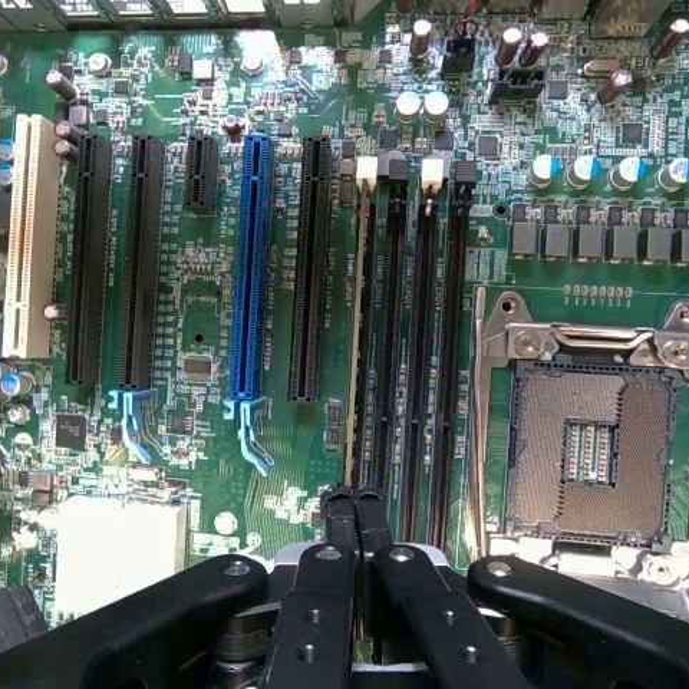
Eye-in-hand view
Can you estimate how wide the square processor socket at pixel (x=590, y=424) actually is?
4.9 cm or so.
